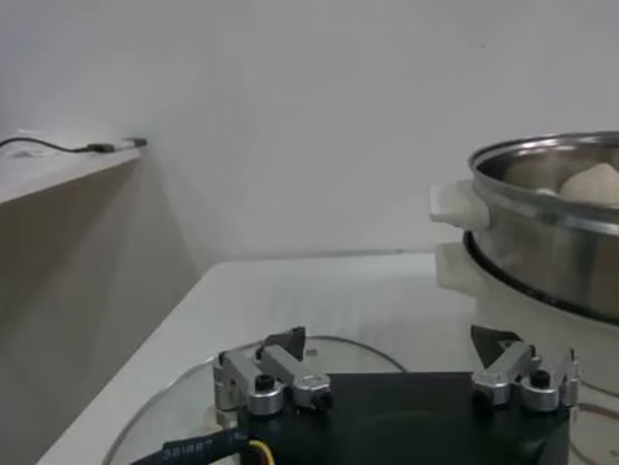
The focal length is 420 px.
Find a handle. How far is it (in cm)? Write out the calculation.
Pixel: (457, 209)
Edges: (430, 205), (486, 205)
Size in pixels = 486 - 430 = 56 px
Real size ≈ 4.6 cm
Distance = focal length * real size / size in pixels = 420 * 4.6 / 56 = 34.5 cm
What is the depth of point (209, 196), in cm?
71.4
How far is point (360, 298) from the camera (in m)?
0.59
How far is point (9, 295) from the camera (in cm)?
80.1
